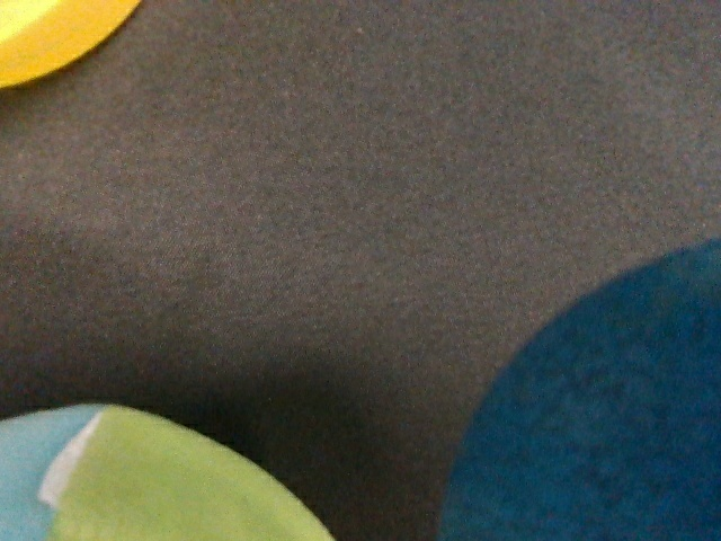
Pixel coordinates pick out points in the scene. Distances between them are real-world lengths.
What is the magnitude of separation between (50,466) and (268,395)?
2.71 inches

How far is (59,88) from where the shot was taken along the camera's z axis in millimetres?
164

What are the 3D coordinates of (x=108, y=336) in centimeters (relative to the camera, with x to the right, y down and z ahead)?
(-6.0, 1.5, 16.3)

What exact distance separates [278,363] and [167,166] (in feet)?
0.177

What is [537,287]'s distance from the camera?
163 mm

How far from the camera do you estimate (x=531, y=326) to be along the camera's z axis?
0.163 m

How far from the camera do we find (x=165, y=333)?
0.535 feet

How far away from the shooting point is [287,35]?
0.540ft

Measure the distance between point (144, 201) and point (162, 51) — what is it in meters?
0.036

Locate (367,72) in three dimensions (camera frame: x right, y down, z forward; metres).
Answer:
(0.001, -0.048, 0.164)

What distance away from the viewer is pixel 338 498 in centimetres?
16.2

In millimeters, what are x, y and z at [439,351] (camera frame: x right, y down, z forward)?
(19, 19, 163)

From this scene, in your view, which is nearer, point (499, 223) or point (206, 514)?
point (206, 514)

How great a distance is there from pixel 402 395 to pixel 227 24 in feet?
0.321

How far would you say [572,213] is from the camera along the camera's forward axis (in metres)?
0.163

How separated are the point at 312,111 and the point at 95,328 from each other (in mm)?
73

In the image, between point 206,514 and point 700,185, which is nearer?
point 206,514

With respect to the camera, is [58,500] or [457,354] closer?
[58,500]

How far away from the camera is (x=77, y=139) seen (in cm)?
16.4

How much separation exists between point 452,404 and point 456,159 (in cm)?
5.8

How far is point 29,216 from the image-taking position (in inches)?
6.45
